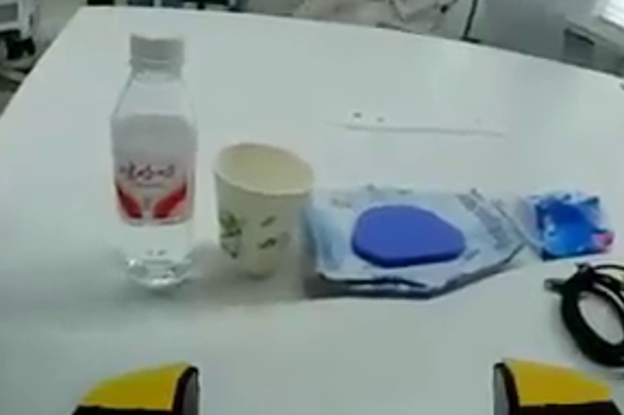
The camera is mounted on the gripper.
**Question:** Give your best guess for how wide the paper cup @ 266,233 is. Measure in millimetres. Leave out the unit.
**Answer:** 58

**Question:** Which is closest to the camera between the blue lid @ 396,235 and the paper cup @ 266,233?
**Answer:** paper cup

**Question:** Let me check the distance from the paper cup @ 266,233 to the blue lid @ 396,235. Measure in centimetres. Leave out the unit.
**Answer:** 13.4

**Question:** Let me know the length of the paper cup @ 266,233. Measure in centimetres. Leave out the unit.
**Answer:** 9.6

